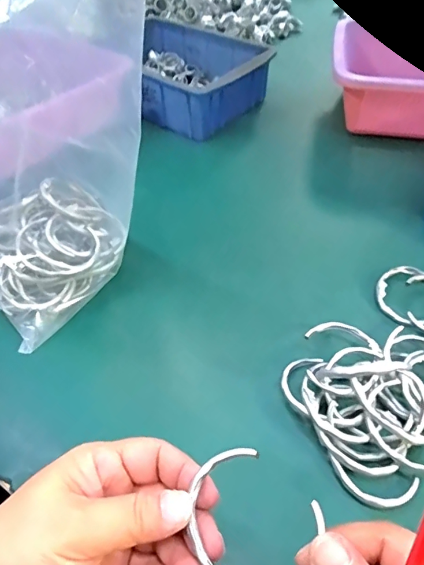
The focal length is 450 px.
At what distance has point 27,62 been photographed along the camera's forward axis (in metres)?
0.593

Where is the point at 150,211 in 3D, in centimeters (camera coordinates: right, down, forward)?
(-6.2, -7.1, 45.0)

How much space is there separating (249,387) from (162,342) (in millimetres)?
82

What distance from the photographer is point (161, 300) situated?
1.297ft

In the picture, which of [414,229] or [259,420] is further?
[414,229]

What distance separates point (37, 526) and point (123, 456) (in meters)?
0.049

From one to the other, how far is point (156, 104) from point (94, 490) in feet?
1.681

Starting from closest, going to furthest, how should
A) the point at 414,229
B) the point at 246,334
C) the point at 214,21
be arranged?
1. the point at 246,334
2. the point at 414,229
3. the point at 214,21

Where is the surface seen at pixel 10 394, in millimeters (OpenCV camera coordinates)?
(-153, 85, 340)

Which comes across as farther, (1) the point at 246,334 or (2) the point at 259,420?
(1) the point at 246,334

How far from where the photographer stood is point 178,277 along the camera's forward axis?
16.20 inches

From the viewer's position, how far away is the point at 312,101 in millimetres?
664

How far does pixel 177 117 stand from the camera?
1.921 feet

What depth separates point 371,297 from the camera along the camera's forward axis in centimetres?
39.5

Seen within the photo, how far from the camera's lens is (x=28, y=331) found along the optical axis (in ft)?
1.183

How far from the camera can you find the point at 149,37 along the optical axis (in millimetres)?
721

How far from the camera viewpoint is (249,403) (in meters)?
0.333

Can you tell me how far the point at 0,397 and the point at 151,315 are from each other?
0.132 metres

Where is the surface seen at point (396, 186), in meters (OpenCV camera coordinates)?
(0.217, -0.113, 0.525)

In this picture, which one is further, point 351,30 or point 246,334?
point 351,30

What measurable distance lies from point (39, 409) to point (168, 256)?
17.3 centimetres

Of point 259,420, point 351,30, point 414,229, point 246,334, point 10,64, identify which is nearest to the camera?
point 259,420

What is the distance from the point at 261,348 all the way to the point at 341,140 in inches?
14.09
